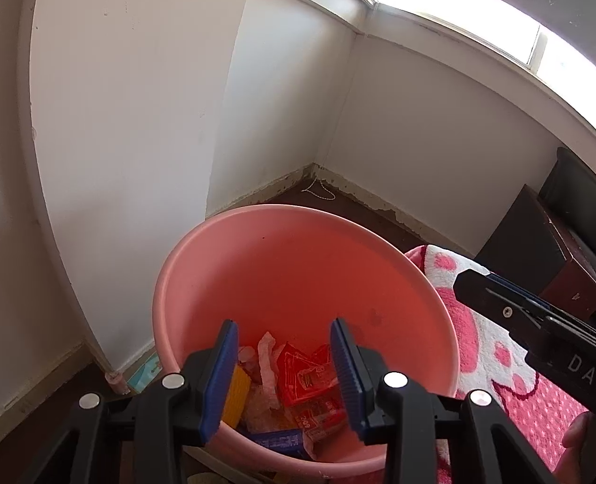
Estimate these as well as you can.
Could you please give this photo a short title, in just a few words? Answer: Gripper over a bucket of wrappers
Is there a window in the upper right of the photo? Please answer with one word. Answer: Yes
At what distance from the camera does the point at pixel (305,375) appear? Measure in cm. Answer: approx. 29.7 centimeters
What's the straight distance from the blue packet at pixel (279,441) over to the point at pixel (124,123)? Measure in cm. Answer: approx. 36.1 centimeters
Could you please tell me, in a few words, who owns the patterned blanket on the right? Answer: The photo can't show that.
Range to the point at pixel (124,123)? Measure in cm. Answer: approx. 26.1 centimeters
